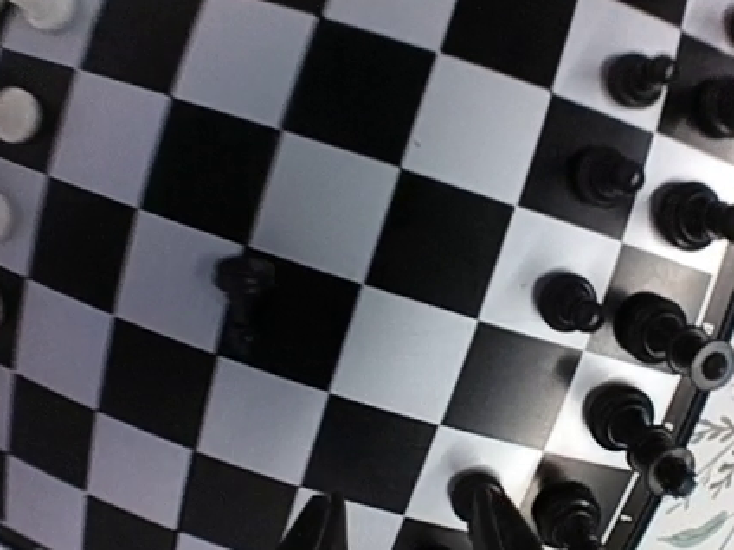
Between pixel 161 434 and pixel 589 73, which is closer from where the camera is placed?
pixel 589 73

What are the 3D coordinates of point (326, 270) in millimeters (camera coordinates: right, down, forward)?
(-11, -1, 154)

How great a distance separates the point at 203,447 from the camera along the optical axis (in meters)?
0.164

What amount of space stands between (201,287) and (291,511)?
7.1 centimetres

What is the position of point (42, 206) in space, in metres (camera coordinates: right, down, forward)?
(-0.095, -0.018, 0.154)

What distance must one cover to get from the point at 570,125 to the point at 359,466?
11.0 cm

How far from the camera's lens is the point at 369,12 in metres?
0.142

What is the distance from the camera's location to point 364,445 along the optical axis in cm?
16.1

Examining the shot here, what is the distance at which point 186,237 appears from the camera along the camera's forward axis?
154 mm

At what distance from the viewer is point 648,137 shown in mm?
144

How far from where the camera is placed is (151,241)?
0.507 feet

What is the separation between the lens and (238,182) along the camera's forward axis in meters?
0.151

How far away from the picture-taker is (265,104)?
14.7 centimetres

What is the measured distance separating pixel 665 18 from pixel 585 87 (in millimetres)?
33

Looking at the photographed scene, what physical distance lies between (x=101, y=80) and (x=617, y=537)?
8.11 inches

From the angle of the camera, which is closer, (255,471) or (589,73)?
(589,73)

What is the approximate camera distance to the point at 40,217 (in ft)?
0.508

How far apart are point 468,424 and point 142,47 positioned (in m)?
0.137

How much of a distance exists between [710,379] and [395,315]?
80 millimetres

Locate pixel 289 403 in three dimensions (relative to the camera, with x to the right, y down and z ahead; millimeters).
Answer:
(-21, 36, 160)
